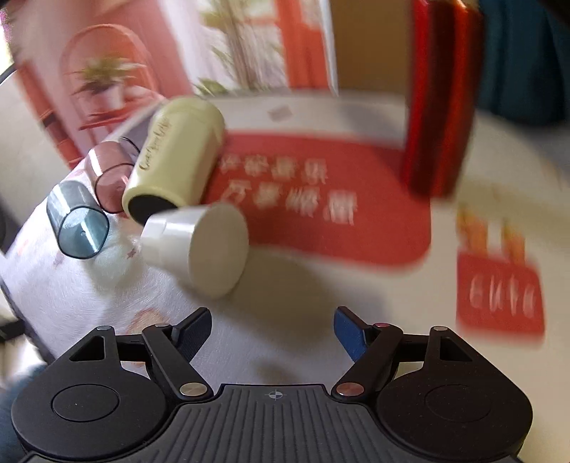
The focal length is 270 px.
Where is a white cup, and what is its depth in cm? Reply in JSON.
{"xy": [200, 246], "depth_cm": 16.5}
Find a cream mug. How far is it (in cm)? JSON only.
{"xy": [175, 167], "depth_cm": 20.7}
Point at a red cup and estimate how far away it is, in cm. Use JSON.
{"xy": [442, 103], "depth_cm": 14.5}
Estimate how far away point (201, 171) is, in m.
0.235
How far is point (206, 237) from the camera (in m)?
0.169
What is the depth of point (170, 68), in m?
0.590
